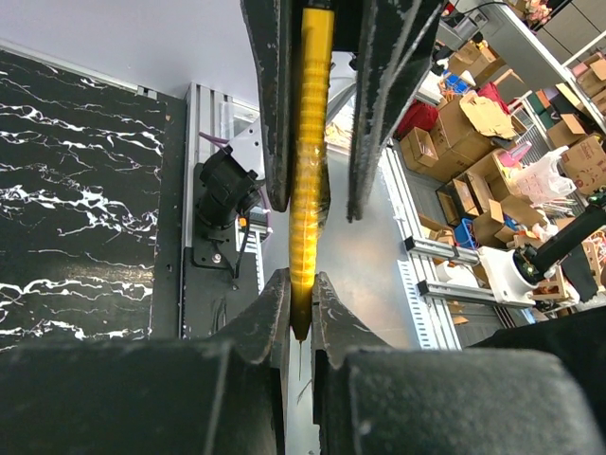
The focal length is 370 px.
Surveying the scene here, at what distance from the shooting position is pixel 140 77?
708 millimetres

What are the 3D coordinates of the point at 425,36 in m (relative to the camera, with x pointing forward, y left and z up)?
(0.135, -0.045, 0.072)

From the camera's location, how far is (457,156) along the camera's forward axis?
2819 mm

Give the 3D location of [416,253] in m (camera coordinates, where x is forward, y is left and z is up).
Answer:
(0.873, -0.265, -0.053)

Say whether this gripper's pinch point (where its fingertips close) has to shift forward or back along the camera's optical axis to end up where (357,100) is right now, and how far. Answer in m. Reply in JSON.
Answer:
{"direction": "back", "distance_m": 0.044}

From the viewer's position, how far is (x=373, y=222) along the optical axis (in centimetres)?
84.7

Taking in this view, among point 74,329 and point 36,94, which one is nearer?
point 74,329

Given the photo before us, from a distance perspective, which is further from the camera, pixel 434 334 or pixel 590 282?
pixel 590 282

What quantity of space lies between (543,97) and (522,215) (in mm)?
2265

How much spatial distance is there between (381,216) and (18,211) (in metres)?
0.68

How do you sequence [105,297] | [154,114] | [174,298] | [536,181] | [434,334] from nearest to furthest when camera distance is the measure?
1. [105,297]
2. [174,298]
3. [154,114]
4. [434,334]
5. [536,181]

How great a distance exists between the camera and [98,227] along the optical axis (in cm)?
51.1

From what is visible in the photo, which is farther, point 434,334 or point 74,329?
point 434,334

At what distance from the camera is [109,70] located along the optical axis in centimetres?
66.9

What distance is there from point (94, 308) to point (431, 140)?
2897 millimetres

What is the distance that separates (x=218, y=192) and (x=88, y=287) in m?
0.21

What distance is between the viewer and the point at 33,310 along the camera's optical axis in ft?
1.39

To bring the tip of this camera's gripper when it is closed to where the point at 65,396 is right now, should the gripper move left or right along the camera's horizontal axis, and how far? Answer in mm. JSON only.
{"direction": "left", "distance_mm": 18}

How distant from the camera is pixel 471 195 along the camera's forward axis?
279.5cm

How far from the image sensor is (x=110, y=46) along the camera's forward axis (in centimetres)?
66.2

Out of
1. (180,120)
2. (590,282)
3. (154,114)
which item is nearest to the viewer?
(154,114)

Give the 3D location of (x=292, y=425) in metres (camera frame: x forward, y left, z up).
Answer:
(0.516, 0.017, -0.273)

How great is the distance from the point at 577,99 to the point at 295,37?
4.78 meters

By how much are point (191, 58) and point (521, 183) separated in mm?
2559

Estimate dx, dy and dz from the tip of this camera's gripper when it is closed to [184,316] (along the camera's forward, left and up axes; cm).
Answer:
(36.3, 16.5, -9.9)

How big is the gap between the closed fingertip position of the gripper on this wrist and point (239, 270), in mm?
451

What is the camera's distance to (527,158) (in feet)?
11.16
